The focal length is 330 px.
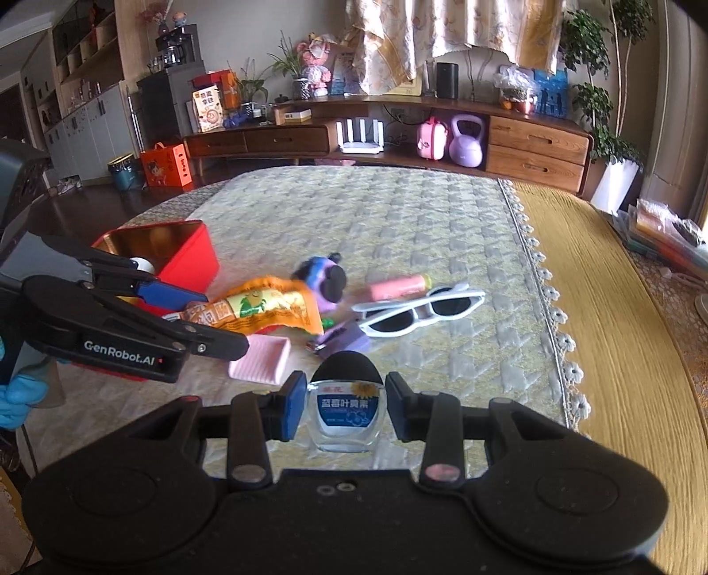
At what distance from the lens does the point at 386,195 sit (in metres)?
0.494

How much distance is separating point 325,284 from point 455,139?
150.7 centimetres

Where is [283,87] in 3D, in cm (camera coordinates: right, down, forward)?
(-42.0, -141.5, 182.2)

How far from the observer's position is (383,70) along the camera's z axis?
1475 millimetres

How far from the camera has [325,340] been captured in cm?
26.5

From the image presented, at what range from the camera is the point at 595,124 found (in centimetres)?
110.7

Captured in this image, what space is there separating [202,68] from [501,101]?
209.0 cm

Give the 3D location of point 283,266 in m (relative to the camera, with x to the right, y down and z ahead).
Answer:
(-0.072, -0.041, 0.370)

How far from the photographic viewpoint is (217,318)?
0.685 ft

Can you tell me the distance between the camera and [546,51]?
1.025 meters

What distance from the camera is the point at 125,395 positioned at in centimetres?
24.2

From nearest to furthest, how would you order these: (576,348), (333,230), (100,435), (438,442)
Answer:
1. (438,442)
2. (100,435)
3. (576,348)
4. (333,230)

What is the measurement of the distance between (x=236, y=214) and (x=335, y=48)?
1.702 metres

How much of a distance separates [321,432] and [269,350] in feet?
0.493

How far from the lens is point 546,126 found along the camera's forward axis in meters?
1.150

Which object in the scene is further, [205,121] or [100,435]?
[205,121]

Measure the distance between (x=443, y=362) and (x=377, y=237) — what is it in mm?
201

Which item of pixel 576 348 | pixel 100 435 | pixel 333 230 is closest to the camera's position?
pixel 100 435

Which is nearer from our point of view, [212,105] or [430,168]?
[430,168]

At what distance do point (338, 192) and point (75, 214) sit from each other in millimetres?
3040

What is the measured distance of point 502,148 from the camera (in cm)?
131.9

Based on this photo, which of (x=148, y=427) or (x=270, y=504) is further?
(x=148, y=427)

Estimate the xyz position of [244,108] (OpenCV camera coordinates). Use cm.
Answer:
(-71.3, -134.4, 192.6)
